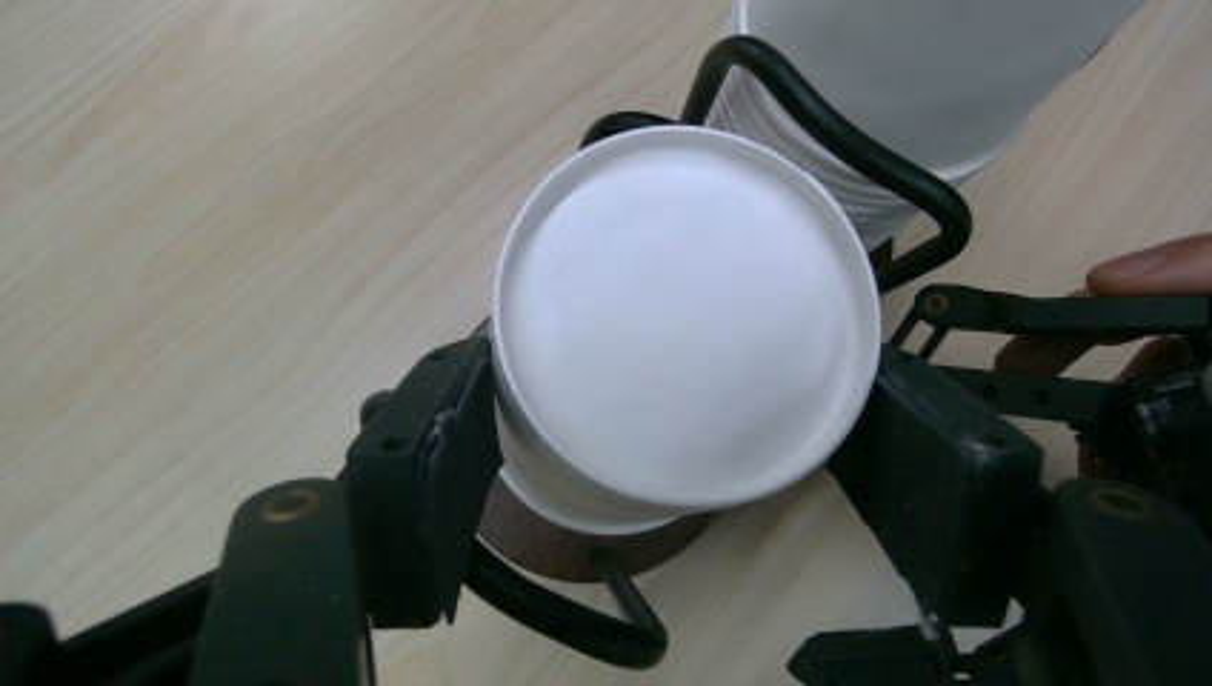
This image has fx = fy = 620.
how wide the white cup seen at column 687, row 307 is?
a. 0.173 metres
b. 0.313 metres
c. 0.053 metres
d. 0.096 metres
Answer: c
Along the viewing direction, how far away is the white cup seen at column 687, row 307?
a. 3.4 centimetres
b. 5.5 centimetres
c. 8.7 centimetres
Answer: c
